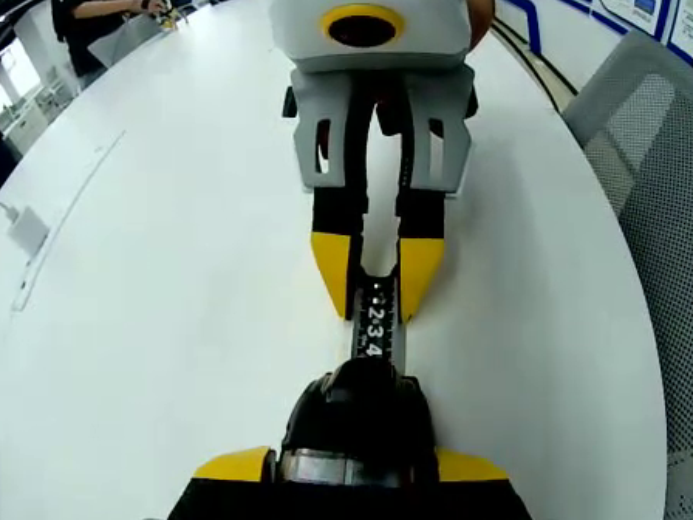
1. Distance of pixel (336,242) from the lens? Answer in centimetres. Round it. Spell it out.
Seventeen centimetres.
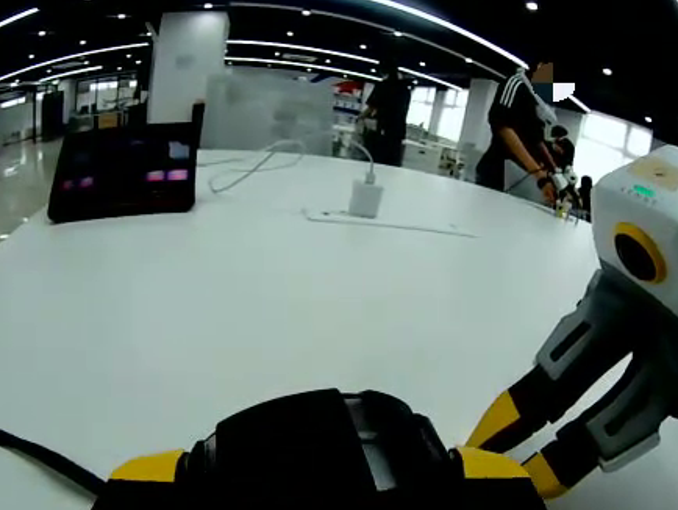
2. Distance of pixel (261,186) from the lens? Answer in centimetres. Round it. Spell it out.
Sixty centimetres.
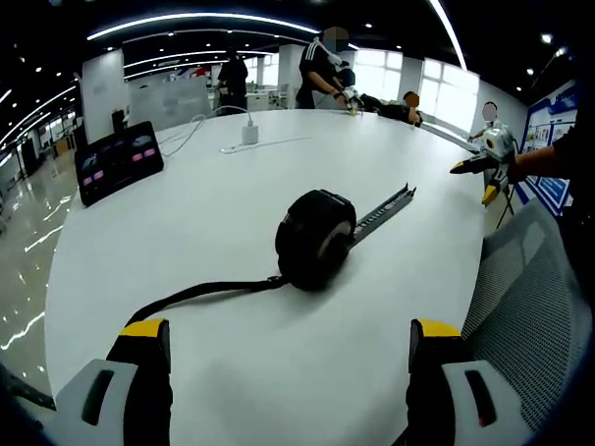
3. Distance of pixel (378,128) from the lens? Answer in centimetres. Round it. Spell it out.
One hundred two centimetres.
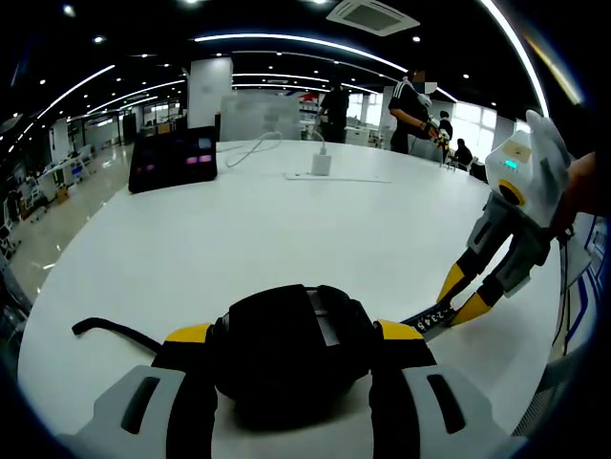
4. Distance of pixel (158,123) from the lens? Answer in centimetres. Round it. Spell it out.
Three hundred fifty-eight centimetres.
